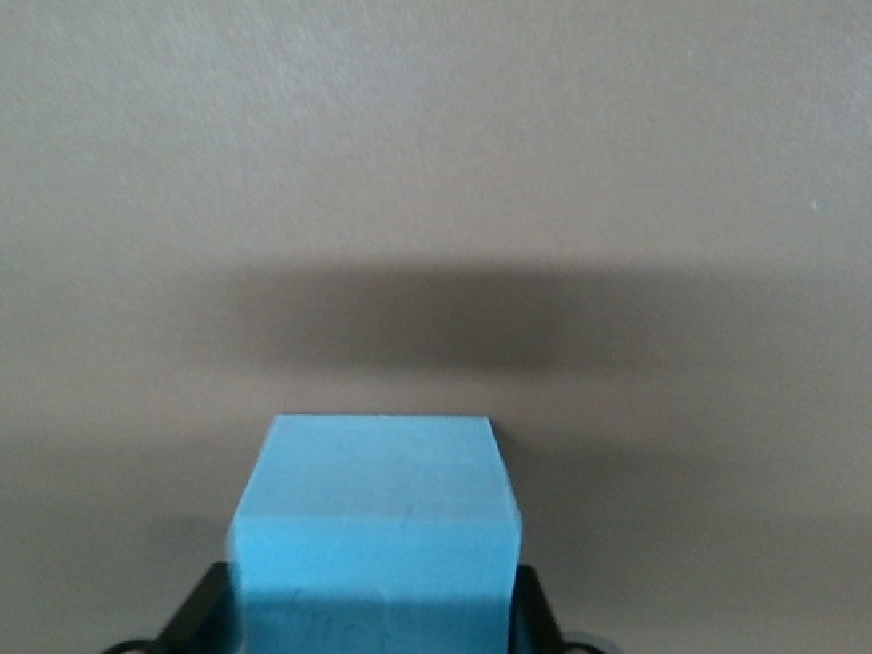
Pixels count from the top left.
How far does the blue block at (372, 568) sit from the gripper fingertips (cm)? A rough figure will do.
4
